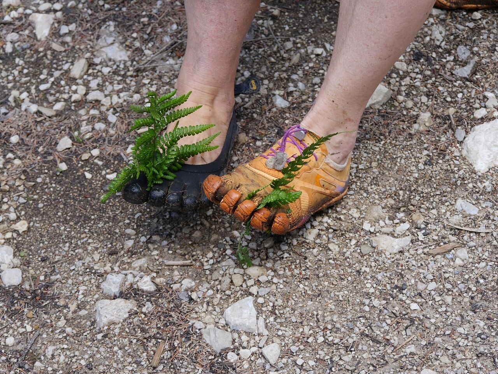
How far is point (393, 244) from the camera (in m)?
2.137
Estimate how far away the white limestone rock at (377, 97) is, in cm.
260.5
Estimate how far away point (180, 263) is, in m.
2.148
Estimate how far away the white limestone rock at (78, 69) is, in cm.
285.7
